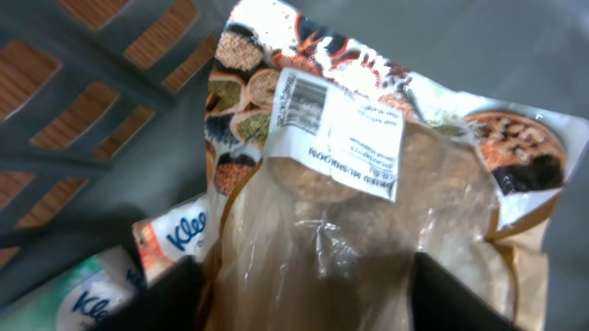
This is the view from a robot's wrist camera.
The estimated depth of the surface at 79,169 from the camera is 11cm.
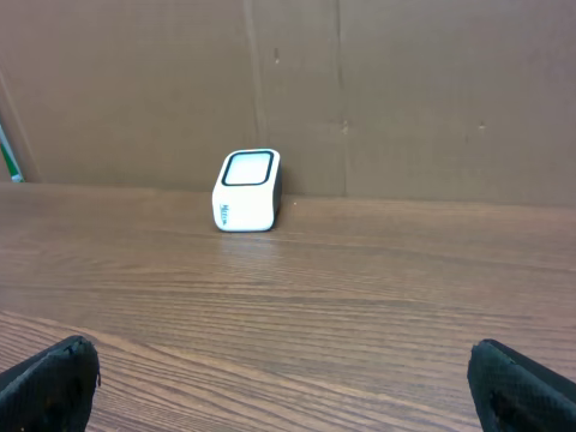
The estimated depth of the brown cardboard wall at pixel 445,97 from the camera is 53cm.
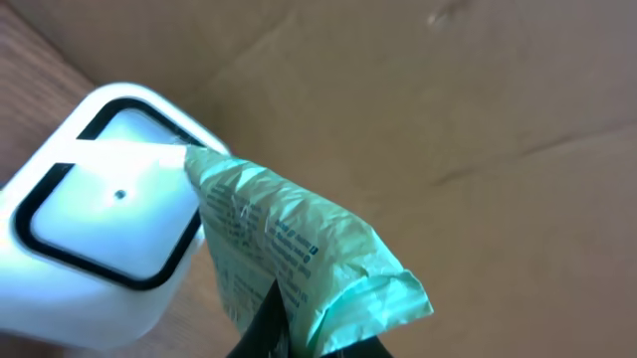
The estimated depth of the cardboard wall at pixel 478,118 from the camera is 18cm.
